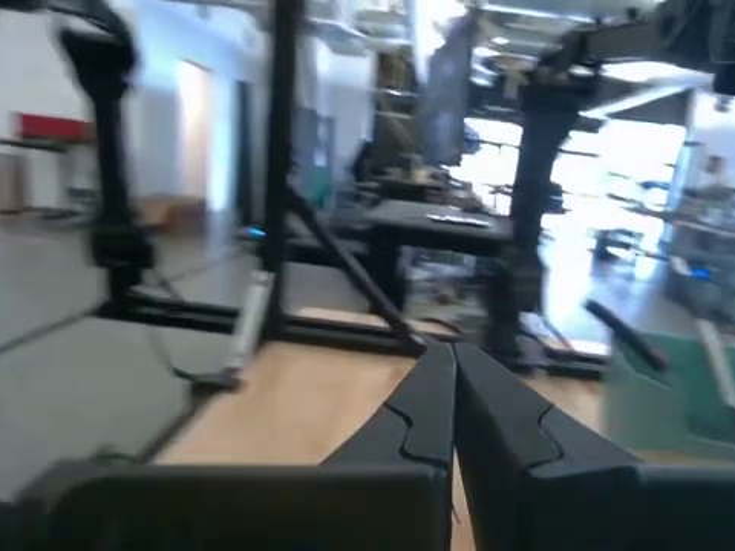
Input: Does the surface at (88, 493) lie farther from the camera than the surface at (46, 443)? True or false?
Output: false
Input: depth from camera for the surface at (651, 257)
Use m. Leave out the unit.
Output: 4.61
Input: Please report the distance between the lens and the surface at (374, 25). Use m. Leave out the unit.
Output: 5.02
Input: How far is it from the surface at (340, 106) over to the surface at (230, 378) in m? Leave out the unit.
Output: 5.05
